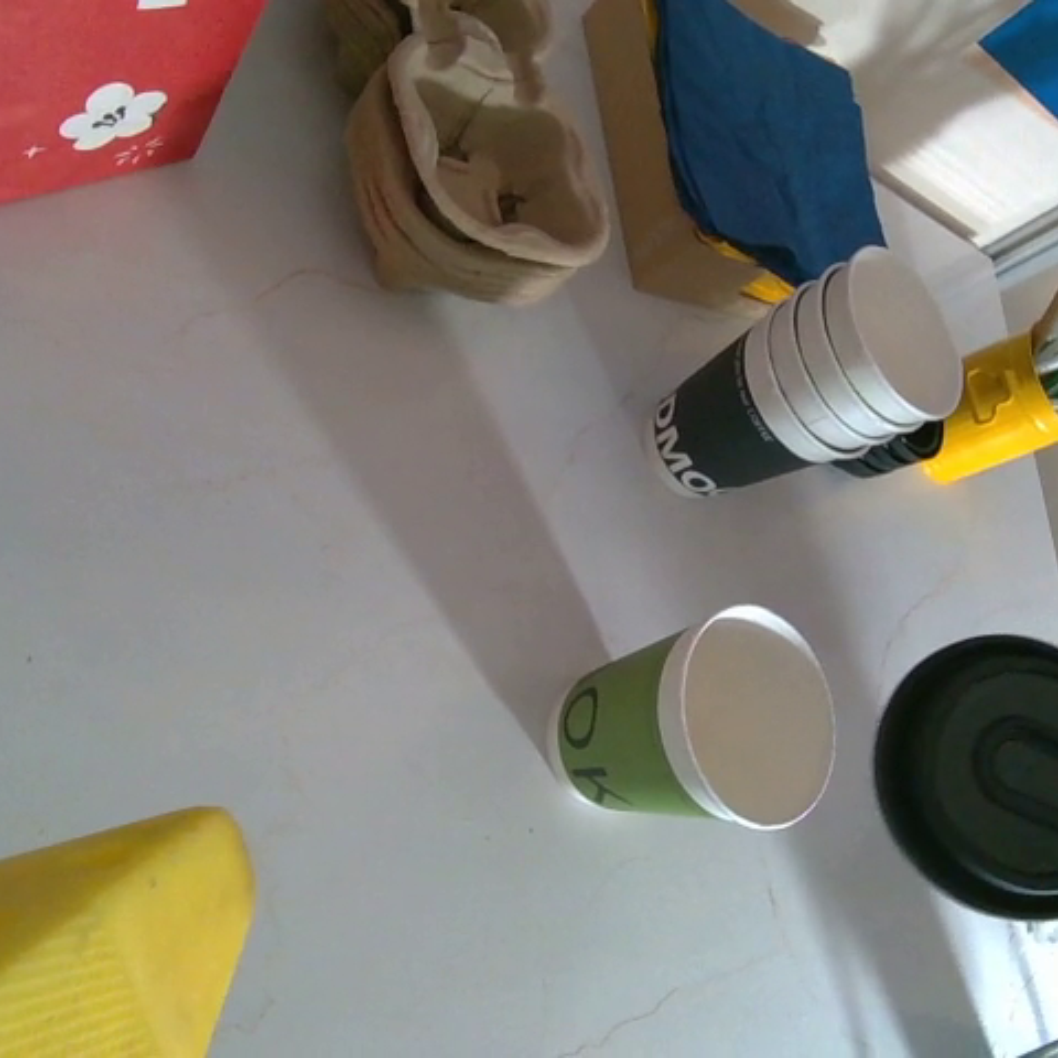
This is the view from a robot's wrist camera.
How wide is the cup at (708, 721) from the gripper's point of view?
A: 129 mm
B: 45 mm
C: 76 mm
=> C
Whats the length of the cup at (708, 721)
A: 28 mm
B: 57 mm
C: 242 mm
D: 117 mm
=> D
What's the distance from my viewpoint to the cup at (708, 721)?
A: 714 mm
B: 164 mm
C: 1491 mm
D: 342 mm
=> D
How far back from the lens is the lid at (988, 732)?
A: 100 mm
B: 162 mm
C: 421 mm
D: 261 mm
=> D
